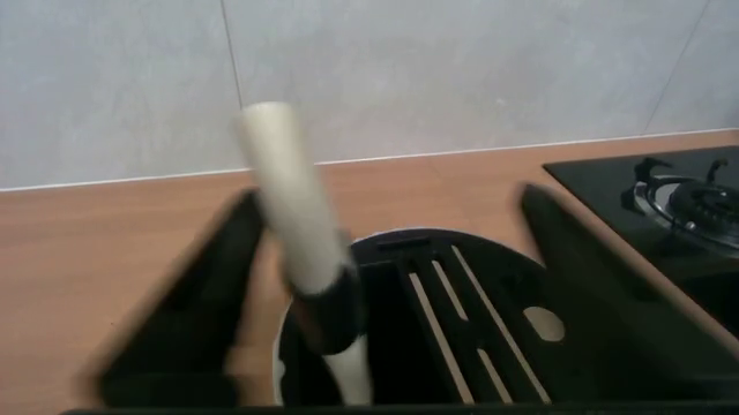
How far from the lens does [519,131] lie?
751 millimetres

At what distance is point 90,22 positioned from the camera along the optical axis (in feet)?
1.569

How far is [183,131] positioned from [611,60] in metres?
0.767

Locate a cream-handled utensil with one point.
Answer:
(283, 189)

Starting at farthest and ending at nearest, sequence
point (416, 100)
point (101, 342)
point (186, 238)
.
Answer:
point (416, 100), point (186, 238), point (101, 342)

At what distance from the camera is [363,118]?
2.172ft

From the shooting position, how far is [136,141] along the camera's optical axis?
1.910 ft

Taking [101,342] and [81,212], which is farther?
[81,212]

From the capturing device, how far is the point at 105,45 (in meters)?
0.497

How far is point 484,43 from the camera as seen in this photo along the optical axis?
2.039 ft

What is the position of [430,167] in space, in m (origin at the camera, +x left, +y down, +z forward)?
(-0.111, -0.081, 0.695)

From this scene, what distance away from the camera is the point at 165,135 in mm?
590

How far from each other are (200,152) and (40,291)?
29.4 centimetres

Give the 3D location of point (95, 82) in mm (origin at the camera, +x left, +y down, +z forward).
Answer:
(386, -182, 520)

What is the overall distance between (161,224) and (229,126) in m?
0.189

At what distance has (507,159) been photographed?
0.728 metres

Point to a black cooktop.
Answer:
(681, 197)

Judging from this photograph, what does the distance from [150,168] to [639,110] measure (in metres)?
0.951
